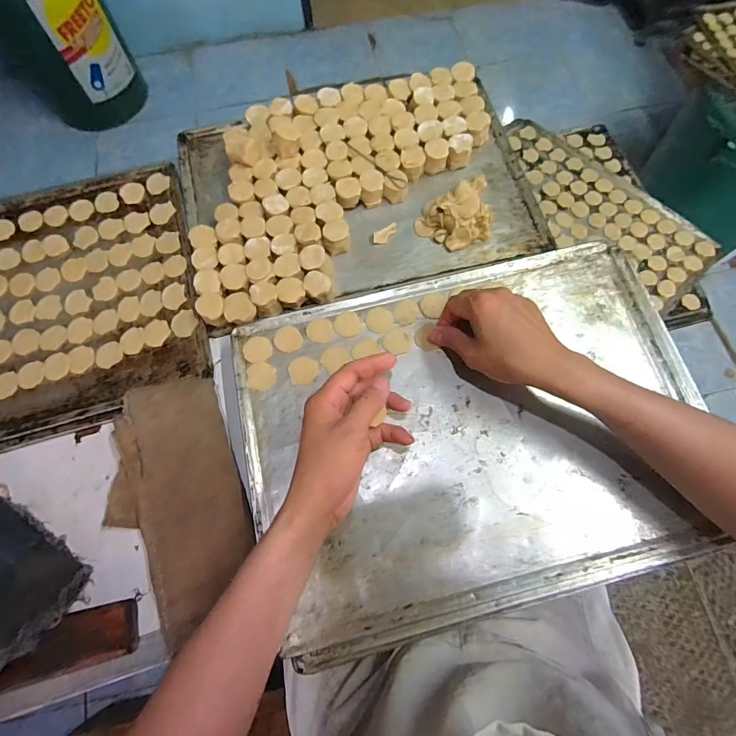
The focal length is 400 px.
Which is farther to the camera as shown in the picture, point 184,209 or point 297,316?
point 184,209

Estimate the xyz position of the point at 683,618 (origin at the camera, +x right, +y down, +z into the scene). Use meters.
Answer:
(0.838, 0.664, 1.017)

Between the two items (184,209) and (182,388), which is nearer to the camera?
(182,388)

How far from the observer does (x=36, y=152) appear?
5.623 feet

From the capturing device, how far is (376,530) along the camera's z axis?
0.386 metres

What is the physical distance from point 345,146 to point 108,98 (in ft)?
5.456

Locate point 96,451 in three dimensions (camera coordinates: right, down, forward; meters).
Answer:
(-0.304, 0.094, 0.457)

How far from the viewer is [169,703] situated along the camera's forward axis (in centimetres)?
27.6

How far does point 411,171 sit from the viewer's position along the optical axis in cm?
53.7

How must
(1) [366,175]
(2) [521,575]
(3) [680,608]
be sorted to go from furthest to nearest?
(3) [680,608] > (1) [366,175] > (2) [521,575]

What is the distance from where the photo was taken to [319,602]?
36.2cm

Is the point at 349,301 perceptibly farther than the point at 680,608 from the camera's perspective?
No

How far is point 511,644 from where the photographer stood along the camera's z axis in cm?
42.1

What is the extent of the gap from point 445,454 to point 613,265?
0.301 m

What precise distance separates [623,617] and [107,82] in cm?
250.4

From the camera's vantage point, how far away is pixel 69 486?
0.446m

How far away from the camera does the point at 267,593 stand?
0.968 feet

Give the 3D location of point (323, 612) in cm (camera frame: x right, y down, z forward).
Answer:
(-4.0, 22.3, 36.0)

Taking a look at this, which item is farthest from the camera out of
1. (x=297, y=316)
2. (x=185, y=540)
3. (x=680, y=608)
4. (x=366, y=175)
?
(x=680, y=608)

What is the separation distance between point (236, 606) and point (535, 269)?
1.470 feet

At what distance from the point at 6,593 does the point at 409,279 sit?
1.715 ft

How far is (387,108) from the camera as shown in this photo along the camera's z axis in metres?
0.558

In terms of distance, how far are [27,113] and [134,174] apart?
5.512 feet
